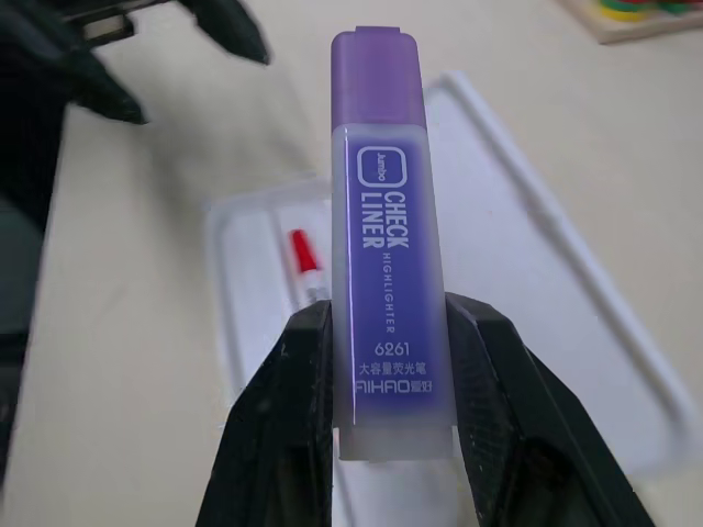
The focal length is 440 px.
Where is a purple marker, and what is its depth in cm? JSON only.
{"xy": [393, 390], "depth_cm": 8.4}
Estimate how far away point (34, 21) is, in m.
0.158
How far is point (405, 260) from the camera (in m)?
0.093
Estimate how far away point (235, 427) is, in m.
0.063
